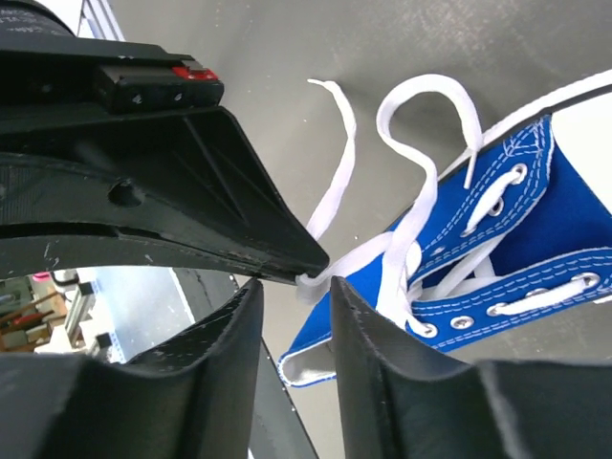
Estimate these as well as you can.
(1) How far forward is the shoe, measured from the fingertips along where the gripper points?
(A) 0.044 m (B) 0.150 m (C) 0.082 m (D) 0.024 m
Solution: D
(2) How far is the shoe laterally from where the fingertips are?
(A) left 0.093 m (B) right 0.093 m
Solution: B
